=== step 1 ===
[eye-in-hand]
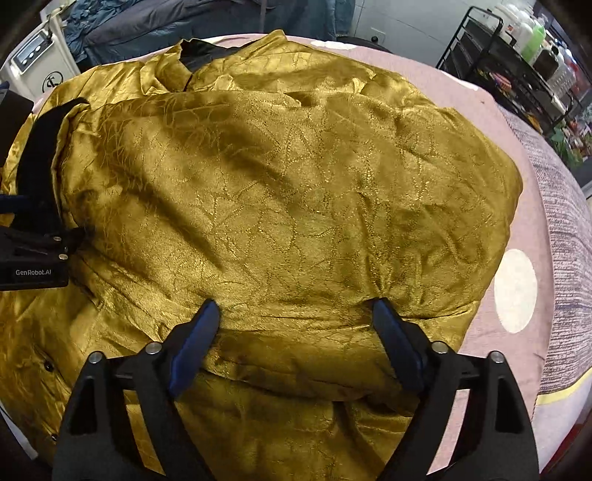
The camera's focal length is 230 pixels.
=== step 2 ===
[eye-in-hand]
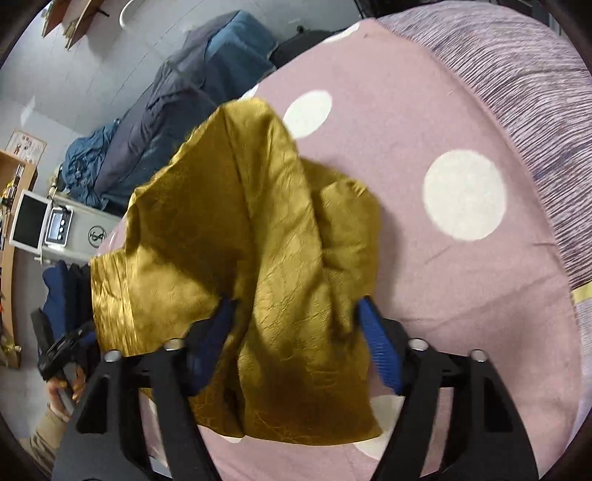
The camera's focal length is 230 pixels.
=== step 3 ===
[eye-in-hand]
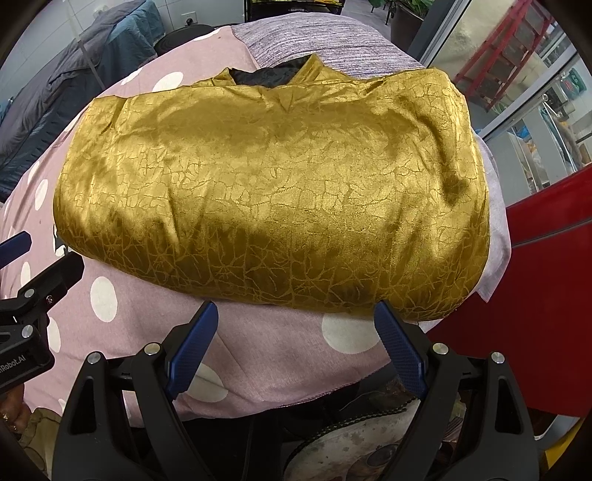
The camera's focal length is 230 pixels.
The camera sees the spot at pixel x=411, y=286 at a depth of 13.0 centimetres.
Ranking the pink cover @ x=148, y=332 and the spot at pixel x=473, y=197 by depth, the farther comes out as the pink cover @ x=148, y=332.
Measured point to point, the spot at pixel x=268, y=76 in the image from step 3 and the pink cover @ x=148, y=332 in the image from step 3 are 32.4 centimetres apart.
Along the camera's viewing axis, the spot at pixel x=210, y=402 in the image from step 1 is 9.1 centimetres out.
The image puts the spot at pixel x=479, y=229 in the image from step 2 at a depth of 11.7 centimetres.
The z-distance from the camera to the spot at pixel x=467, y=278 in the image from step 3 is 13.1 centimetres.
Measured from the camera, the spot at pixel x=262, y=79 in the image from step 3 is 21.0 centimetres away.
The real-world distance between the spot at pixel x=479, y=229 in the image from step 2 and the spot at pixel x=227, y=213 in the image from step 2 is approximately 16.7 centimetres.
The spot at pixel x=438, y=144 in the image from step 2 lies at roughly 14.1 centimetres from the camera.
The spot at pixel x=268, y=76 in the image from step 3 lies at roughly 20.9 centimetres from the camera.
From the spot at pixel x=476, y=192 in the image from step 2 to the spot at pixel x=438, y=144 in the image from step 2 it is 4.9 centimetres.
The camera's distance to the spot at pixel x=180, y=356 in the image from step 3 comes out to 6.9 centimetres.
